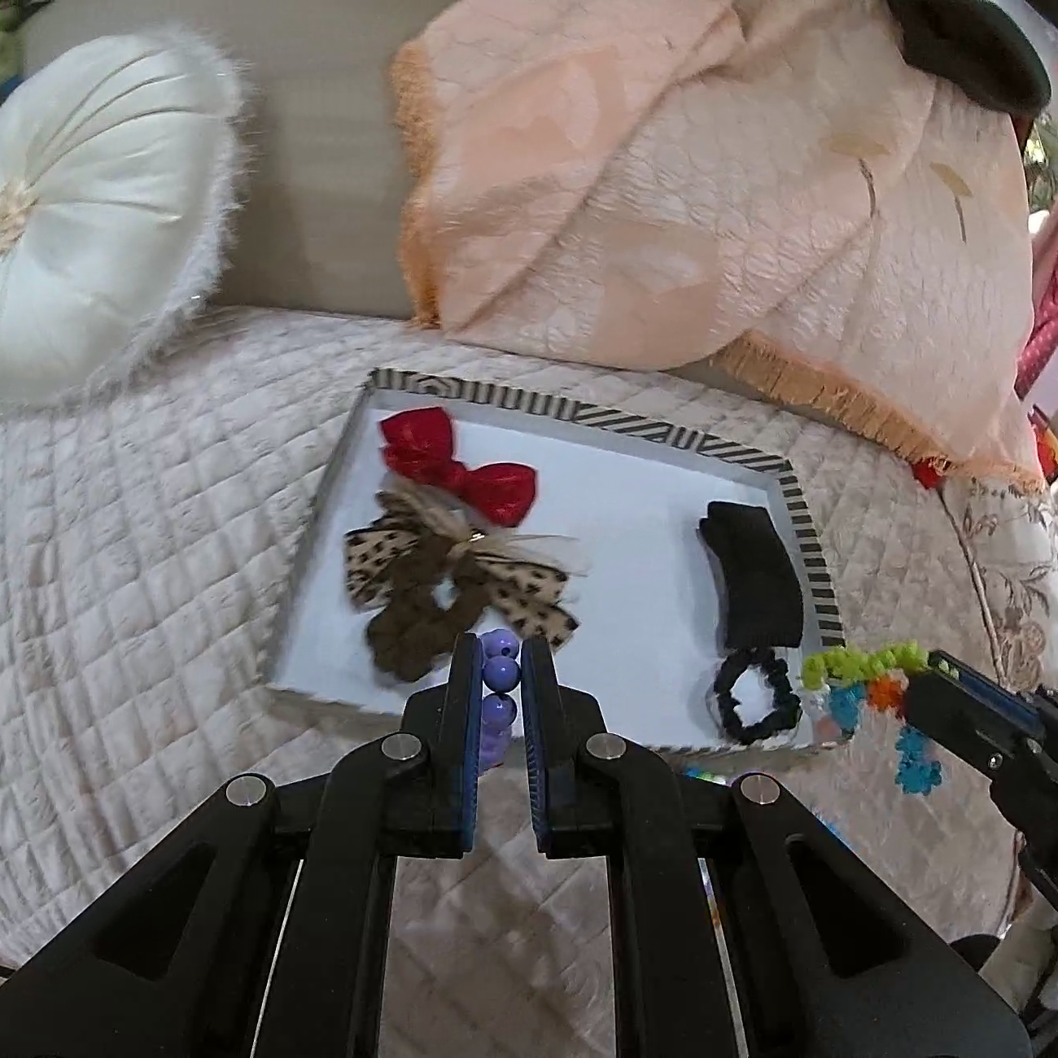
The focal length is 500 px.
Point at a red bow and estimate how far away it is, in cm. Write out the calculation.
Location: (420, 439)
Endpoints: (382, 421), (534, 500)
Apparent size = sqrt((534 - 382)^2 + (500 - 421)^2) = 171 px
Physical size: about 10.9 cm
Distance from the camera = focal length * physical size / apparent size = 500 * 10.9 / 171 = 31.9 cm
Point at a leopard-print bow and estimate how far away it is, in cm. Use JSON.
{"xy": [524, 589], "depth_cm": 26.0}
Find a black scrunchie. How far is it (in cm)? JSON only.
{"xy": [786, 710], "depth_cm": 25.6}
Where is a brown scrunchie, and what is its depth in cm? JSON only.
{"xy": [415, 630], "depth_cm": 23.9}
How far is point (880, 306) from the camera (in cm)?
33.8
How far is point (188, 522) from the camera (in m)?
0.281
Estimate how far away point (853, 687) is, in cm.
12.4
